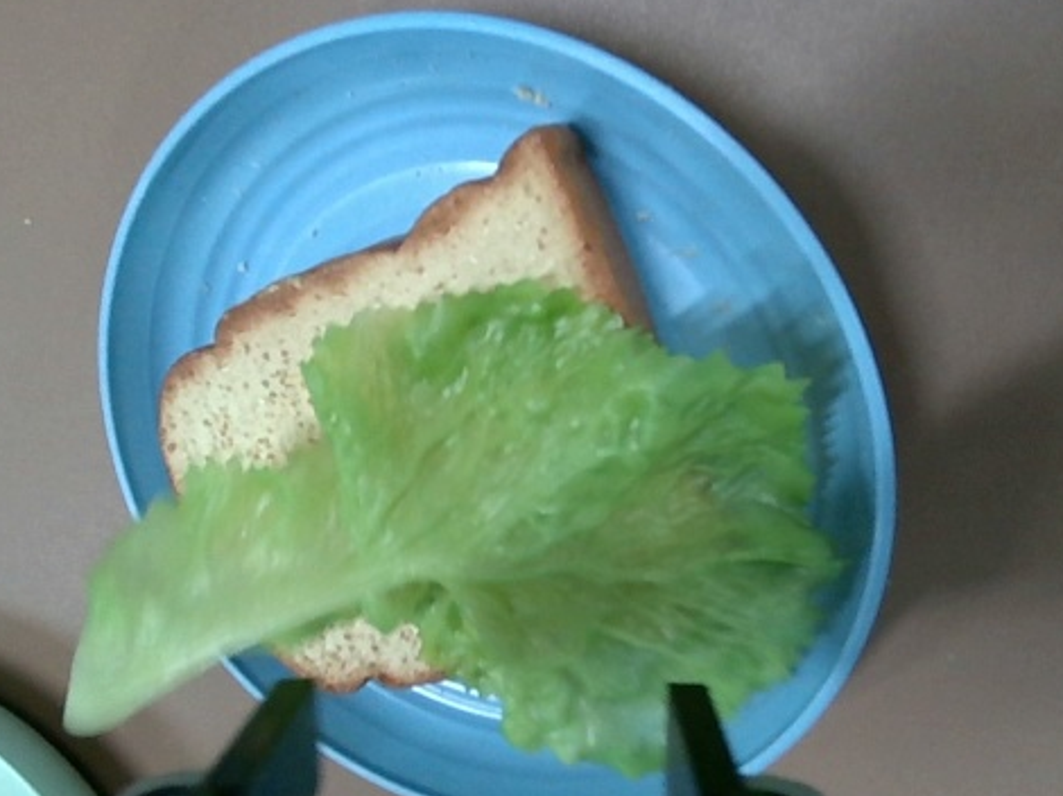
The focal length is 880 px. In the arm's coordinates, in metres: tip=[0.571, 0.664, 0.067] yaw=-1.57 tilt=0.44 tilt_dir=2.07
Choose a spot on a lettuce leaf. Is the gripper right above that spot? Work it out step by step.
Lettuce leaf: at (562, 494)
Where the gripper would land: (529, 678)
Offset right in the picture ≈ 0.006 m
Offset up in the picture ≈ 0.041 m
Picture right, in the arm's axes = (cos(yaw), sin(yaw)) = (cos(-1.57), sin(-1.57)) = (0.001, -1.000)
Picture up, in the arm's axes = (-sin(yaw), cos(yaw)) = (1.000, 0.001)
Move = offset right × picture right + offset up × picture up = 0.006 × (0.001, -1.000) + 0.041 × (1.000, 0.001) = (0.041, -0.006) m
Target = tip + move = (0.571, 0.664) + (0.041, -0.006) = (0.612, 0.658) m
Length of the move = √(0.041² + (-0.006)²) = 0.041 m
Lined up (within 0.02 m)? 0.041 ≥ 0.02, so no
